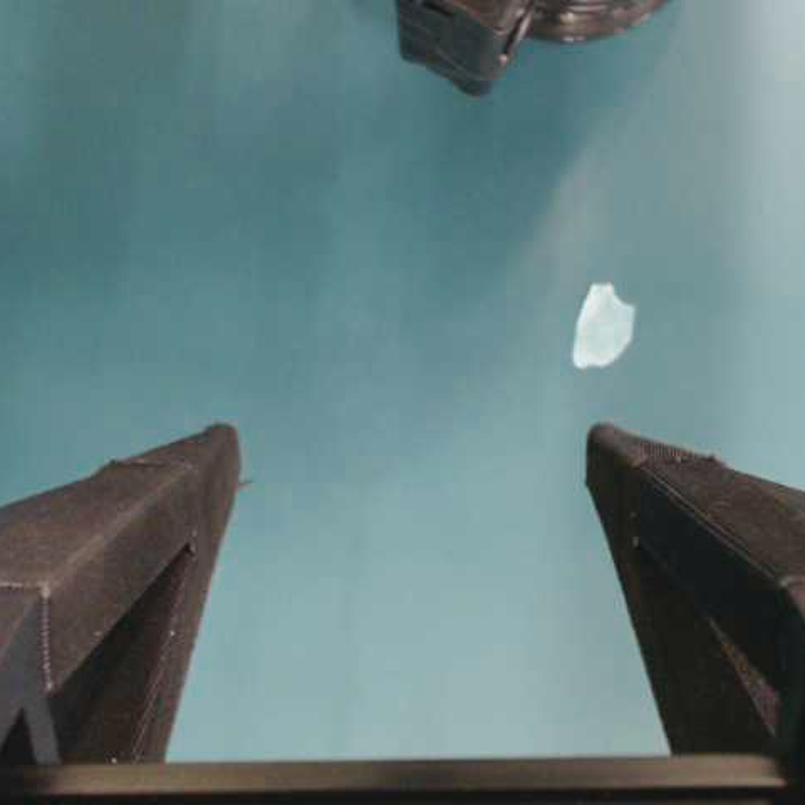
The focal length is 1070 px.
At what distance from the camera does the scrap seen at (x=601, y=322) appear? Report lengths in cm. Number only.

23.4

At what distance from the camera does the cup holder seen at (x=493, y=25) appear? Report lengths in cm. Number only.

17.2

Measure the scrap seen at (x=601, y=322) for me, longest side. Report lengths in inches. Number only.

0.7

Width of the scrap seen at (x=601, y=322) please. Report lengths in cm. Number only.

1.2

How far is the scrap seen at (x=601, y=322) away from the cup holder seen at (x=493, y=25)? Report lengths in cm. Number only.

8.0

